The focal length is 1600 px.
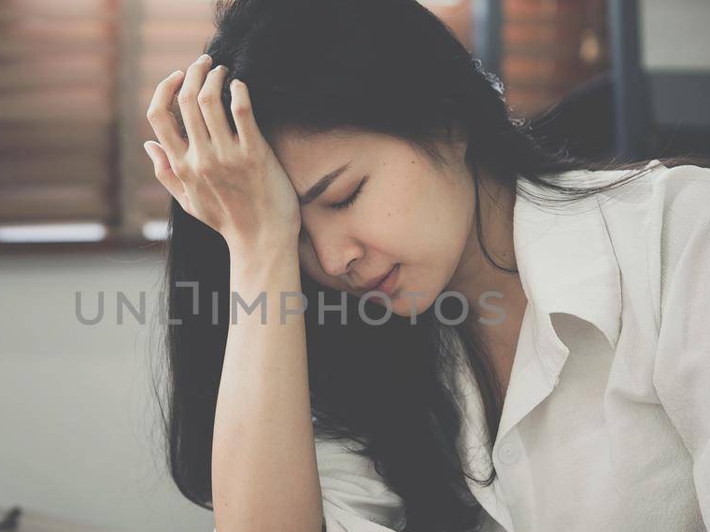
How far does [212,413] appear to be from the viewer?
140 centimetres

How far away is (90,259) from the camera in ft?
6.72

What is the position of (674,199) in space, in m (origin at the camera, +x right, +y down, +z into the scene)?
(0.24, -0.05, 1.21)

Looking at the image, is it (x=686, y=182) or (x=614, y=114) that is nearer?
(x=686, y=182)

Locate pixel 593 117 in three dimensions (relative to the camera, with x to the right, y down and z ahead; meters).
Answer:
(0.34, -0.21, 2.30)

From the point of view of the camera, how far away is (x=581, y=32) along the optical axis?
8.07 ft

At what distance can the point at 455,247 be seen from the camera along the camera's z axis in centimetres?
127

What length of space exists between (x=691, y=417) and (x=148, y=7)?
1.19 meters

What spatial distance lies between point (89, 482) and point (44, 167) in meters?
0.41

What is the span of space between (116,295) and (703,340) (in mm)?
1098

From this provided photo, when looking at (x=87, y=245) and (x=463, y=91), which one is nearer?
(x=463, y=91)

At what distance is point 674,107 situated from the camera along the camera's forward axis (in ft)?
7.24

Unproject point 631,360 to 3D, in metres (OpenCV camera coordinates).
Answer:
(0.20, 0.07, 1.19)

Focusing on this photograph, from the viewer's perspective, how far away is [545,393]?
124 cm

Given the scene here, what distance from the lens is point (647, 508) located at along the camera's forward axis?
3.97ft

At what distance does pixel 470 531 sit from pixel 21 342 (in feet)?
2.68

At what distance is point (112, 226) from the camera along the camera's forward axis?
2.07 meters

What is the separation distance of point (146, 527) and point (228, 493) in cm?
84

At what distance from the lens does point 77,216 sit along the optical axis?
2.04 metres

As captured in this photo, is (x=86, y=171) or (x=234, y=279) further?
(x=86, y=171)

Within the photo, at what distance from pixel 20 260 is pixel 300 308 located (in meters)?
0.81
